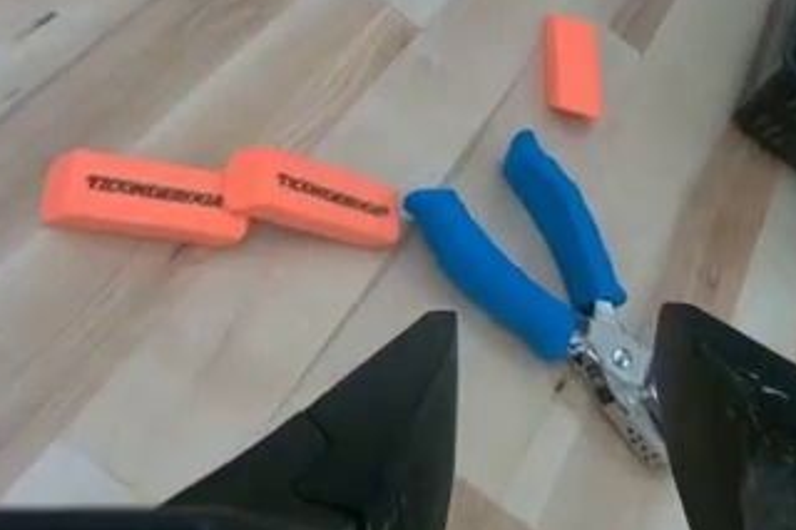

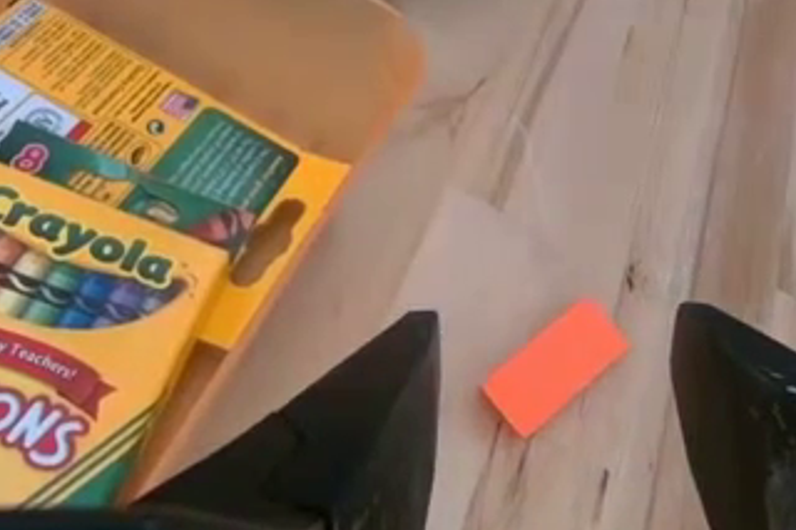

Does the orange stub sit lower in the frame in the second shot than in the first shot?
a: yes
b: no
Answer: a
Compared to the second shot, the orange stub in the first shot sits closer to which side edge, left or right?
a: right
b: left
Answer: b
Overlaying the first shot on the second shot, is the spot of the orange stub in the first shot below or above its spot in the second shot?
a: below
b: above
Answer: b
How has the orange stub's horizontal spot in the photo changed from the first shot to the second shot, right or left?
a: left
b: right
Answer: b
